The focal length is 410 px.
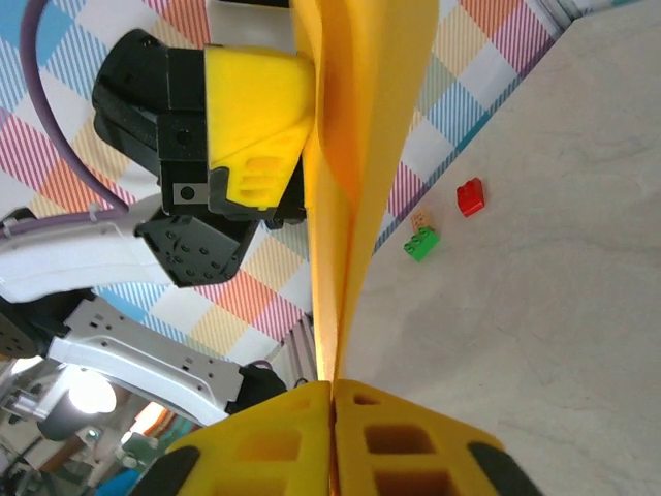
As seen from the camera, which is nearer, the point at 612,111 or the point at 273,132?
the point at 273,132

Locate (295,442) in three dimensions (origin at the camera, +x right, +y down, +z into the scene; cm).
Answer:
(-0.5, 3.4, 7.1)

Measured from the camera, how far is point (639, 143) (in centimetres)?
42.0

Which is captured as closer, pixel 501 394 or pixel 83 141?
pixel 501 394

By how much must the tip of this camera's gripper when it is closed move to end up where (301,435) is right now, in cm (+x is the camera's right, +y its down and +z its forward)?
(-0.6, -0.3, -2.4)

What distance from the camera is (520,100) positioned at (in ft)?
2.172

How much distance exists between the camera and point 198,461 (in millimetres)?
60

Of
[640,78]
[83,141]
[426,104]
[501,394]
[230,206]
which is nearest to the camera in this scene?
[230,206]

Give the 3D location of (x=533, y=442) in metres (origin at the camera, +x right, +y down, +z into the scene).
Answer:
(0.168, 0.157, 0.326)

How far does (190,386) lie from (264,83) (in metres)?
0.405

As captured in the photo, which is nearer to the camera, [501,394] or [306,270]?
[501,394]

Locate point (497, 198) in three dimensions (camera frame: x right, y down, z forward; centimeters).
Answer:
(23.6, -7.0, 55.6)

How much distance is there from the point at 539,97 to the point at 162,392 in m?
0.665

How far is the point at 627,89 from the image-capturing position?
1.579 ft

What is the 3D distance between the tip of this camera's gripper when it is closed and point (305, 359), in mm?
642

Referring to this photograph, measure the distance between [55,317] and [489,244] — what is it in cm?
49.2

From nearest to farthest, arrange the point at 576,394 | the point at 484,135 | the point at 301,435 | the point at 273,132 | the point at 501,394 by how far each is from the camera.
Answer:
the point at 301,435, the point at 273,132, the point at 576,394, the point at 501,394, the point at 484,135

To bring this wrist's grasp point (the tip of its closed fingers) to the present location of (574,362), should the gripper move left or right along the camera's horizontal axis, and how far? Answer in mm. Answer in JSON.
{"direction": "right", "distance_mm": 208}

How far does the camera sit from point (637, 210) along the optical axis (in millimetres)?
376

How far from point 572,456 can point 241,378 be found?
33.5cm

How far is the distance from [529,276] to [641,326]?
12.5cm

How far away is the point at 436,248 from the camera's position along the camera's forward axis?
59.9 cm

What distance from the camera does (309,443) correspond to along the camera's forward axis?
0.065 meters

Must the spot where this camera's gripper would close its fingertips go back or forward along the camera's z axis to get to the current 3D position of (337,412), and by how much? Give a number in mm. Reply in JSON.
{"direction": "back", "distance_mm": 19}

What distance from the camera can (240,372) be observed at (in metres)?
0.483

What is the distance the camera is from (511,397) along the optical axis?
36.4cm

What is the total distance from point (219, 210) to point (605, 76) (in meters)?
0.597
